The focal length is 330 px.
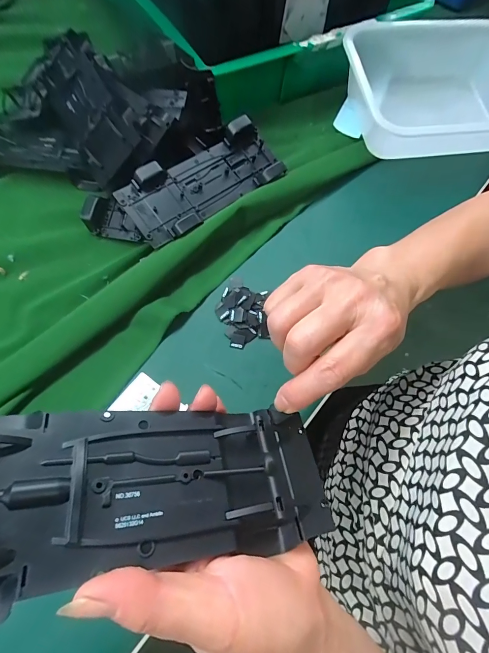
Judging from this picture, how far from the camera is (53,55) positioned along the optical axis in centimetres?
38.8

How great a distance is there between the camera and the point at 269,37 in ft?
1.359

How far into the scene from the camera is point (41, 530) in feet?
0.415

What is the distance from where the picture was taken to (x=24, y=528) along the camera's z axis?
125 mm

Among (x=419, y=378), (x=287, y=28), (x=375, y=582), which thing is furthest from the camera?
(x=287, y=28)

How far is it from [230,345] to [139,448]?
0.179 metres

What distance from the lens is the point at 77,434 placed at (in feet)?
0.497

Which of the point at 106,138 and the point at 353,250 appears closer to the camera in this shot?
the point at 106,138

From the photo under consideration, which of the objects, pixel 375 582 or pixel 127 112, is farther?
pixel 127 112

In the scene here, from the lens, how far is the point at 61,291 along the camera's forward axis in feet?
1.140

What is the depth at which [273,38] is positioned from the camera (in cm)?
41.7

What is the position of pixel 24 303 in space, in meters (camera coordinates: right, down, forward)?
(-0.230, -0.024, 0.342)

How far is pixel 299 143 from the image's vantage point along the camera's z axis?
44.9 cm

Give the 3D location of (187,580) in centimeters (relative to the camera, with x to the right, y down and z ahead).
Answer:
(-2.3, 10.4, 13.4)

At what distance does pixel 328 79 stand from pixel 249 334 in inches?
14.87

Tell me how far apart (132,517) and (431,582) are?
172mm

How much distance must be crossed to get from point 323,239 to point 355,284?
0.837ft

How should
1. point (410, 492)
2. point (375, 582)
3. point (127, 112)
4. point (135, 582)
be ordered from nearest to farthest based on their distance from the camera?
1. point (135, 582)
2. point (410, 492)
3. point (375, 582)
4. point (127, 112)

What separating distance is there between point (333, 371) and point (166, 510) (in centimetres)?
10.7

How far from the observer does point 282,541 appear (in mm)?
179

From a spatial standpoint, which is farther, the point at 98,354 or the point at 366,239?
the point at 366,239

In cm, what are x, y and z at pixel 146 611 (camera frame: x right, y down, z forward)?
(-3.6, 10.4, 12.0)

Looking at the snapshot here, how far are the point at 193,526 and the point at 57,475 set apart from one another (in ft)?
0.208
